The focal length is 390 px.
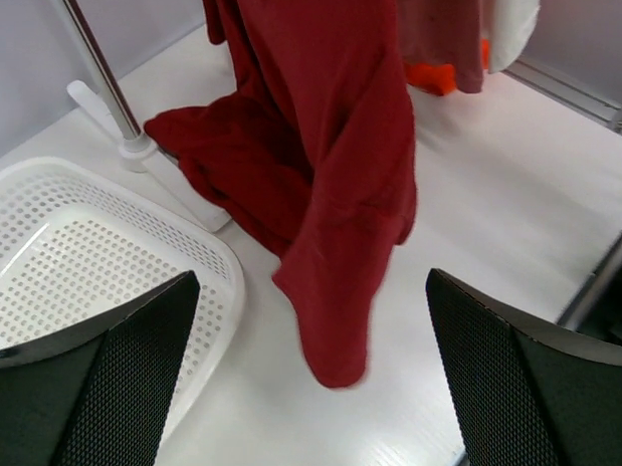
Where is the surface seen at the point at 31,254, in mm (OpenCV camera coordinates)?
(-357, 28, 500)

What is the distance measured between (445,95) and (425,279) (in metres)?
0.294

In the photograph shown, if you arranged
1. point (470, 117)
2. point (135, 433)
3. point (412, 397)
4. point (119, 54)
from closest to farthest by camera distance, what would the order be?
point (135, 433), point (412, 397), point (470, 117), point (119, 54)

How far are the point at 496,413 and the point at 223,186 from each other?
1.459 feet

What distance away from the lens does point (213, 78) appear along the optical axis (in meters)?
0.631

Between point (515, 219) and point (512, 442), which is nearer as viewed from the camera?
point (512, 442)

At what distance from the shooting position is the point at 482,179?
507 mm

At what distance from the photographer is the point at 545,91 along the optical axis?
58.4cm

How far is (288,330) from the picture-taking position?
17.18 inches

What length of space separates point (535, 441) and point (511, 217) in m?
0.454

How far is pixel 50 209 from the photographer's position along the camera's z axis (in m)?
0.512

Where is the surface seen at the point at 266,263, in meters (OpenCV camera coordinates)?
(-0.053, 0.037, 0.476)

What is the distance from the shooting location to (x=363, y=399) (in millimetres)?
398

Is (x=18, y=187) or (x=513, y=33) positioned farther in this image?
(x=18, y=187)

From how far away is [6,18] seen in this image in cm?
51.0

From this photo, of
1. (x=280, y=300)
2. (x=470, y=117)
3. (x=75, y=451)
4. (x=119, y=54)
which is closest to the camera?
(x=75, y=451)

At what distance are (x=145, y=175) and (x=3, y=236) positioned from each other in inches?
7.19

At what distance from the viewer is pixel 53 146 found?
592 mm

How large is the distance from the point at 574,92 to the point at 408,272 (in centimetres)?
40.5

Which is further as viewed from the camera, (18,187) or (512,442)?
(18,187)

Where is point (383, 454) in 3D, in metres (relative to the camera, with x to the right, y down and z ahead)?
(0.070, 0.213, 0.375)

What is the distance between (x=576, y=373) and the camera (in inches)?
2.55

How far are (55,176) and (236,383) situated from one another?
0.332 metres
